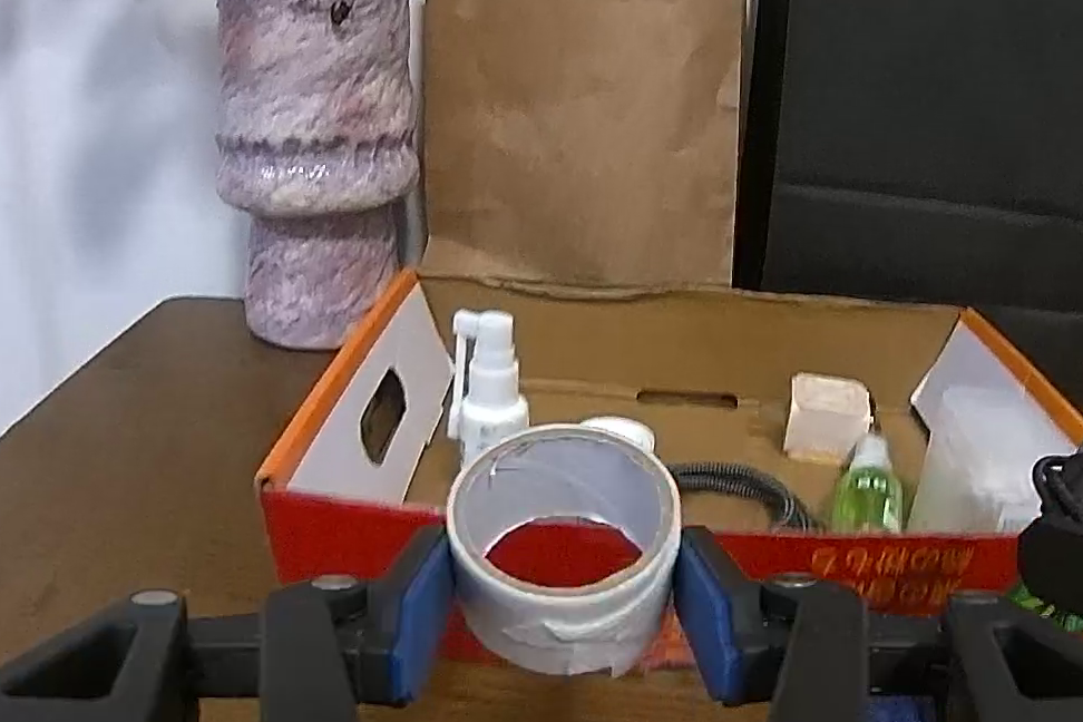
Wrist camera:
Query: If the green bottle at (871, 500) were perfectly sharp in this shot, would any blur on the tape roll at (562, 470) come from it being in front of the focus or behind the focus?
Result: in front of the focus
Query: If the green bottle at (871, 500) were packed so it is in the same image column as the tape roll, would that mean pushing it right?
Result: no
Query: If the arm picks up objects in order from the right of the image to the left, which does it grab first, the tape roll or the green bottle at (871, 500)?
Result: the green bottle
